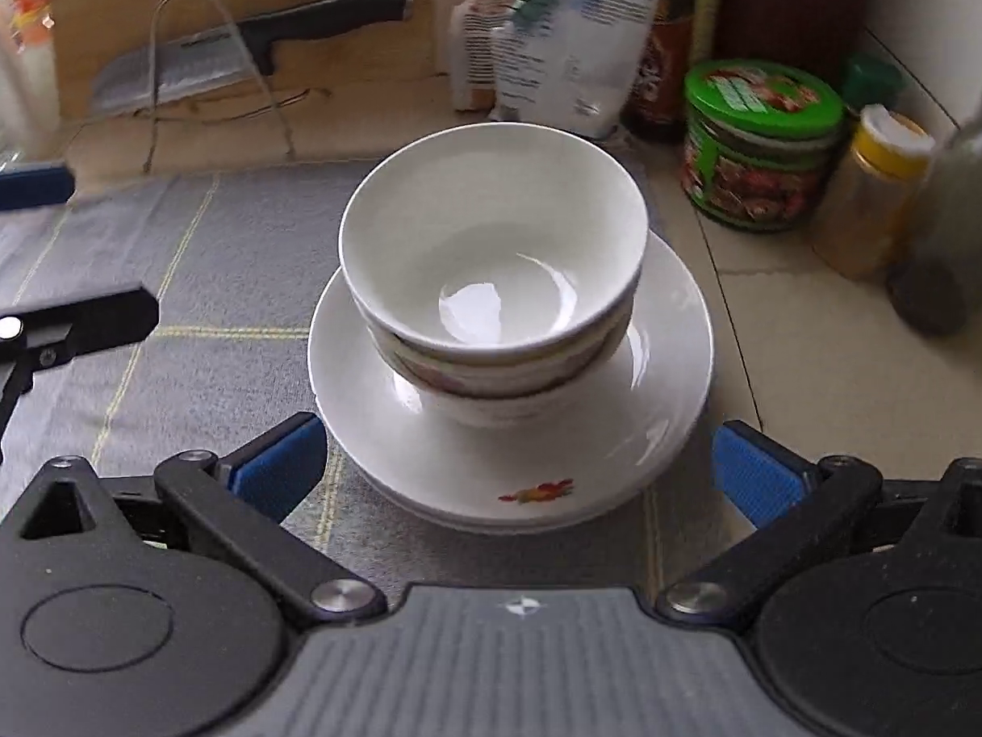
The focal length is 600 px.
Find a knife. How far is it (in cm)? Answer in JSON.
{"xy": [203, 62], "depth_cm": 39.1}
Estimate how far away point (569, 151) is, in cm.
23.8
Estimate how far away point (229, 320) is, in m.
0.328
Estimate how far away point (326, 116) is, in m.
0.475
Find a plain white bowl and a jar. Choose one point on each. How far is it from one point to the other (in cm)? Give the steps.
Plain white bowl: at (491, 240), depth: about 25.2 cm
Jar: at (764, 123), depth: about 31.2 cm
Offset in the image plane: about 16.6 cm
Depth offset = 31.2 - 25.2 = 6.0 cm
Straight-line distance = sqrt(offset in the image plane^2 + depth offset^2) = sqrt(16.6^2 + 6.0^2) = 17.7 cm
